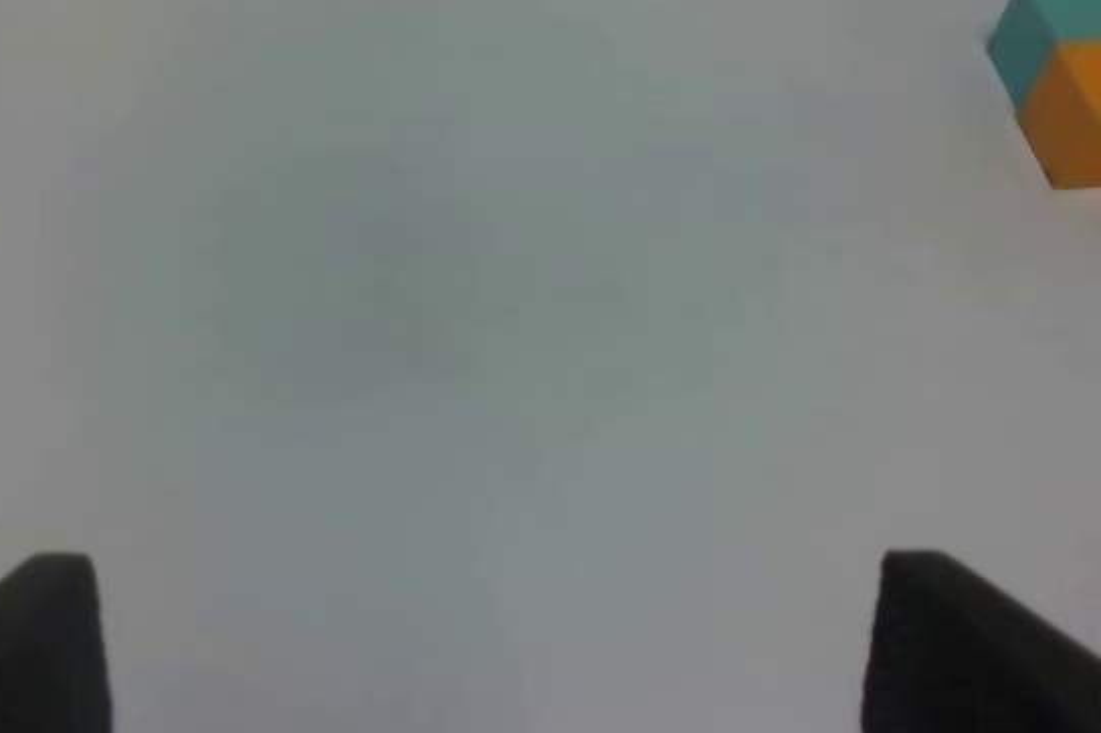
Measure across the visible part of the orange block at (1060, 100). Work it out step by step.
Actual span ≈ 5.3 cm
Endpoints: (1060, 45), (1060, 188)
Apparent span = 188 - 45 = 143 px
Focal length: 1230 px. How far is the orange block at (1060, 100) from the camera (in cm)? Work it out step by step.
Depth = focal length × actual span / apparent span = 1230 × 5.3 / 143 = 45.6 cm
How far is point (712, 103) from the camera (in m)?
0.49
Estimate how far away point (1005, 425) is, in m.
0.41
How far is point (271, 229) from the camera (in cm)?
45.5
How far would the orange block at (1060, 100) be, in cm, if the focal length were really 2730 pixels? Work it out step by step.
Depth = focal length × actual span / apparent span = 2730 × 5.3 / 143 = 101.2 cm
